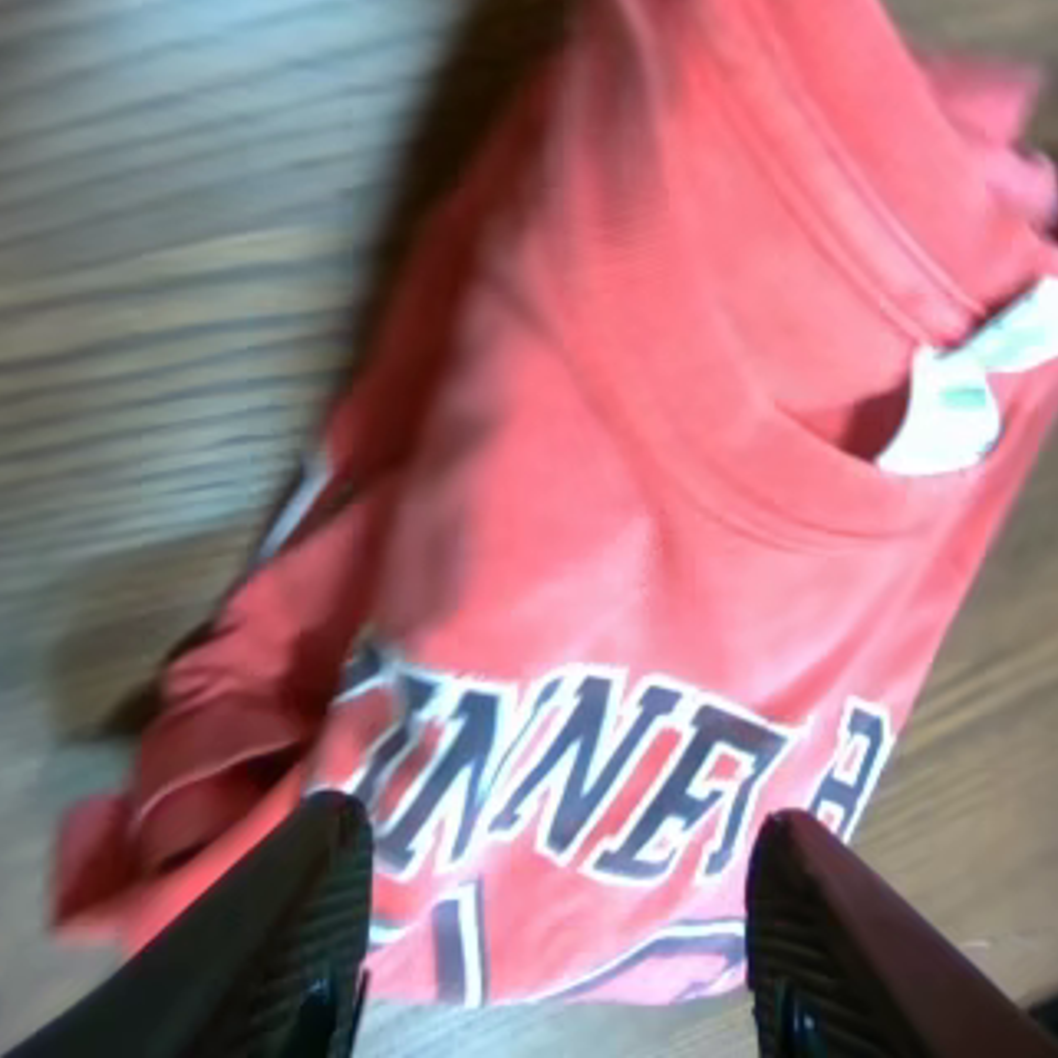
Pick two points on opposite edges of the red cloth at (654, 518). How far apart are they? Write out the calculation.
Real size ≈ 14.7 cm
Opposite edges: (366, 361), (927, 667)
Apparent size = sqrt((927 - 366)^2 + (667 - 361)^2) = 639 px
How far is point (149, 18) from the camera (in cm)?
17.5
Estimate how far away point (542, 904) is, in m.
0.216
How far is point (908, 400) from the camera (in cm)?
20.6
